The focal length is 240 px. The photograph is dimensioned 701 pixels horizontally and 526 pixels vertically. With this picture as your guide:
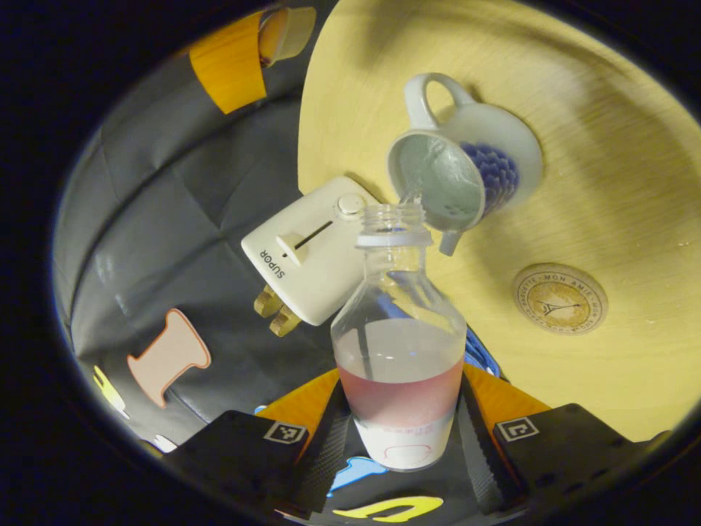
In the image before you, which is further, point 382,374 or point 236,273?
point 236,273

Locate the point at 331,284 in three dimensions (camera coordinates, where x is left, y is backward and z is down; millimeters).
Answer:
(22, -254, 27)

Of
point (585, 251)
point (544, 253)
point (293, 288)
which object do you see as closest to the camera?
point (585, 251)

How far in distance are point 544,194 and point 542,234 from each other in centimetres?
4.0

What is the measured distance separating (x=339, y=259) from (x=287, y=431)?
21.1 centimetres

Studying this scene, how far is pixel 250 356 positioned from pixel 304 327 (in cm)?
12.9

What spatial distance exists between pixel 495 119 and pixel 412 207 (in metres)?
0.103

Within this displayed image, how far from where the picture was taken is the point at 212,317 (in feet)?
1.301

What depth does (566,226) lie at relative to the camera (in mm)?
121

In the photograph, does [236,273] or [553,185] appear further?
[236,273]

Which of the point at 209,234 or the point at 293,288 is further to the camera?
the point at 209,234

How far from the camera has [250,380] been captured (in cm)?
37.4

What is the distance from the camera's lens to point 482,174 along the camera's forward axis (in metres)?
0.096

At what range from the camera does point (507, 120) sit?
9.8 cm

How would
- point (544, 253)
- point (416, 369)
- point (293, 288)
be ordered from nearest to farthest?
point (416, 369), point (544, 253), point (293, 288)

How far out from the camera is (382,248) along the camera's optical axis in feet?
0.306

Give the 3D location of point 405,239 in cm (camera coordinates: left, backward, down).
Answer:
(-2.2, -9.0, -1.1)

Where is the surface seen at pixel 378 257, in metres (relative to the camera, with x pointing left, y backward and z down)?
(-0.011, -0.095, -0.003)

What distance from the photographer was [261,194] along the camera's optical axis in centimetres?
40.5

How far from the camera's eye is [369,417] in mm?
95

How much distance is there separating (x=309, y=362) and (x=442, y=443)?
34.8cm

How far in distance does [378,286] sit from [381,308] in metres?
0.011

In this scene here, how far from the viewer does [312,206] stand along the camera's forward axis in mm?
271
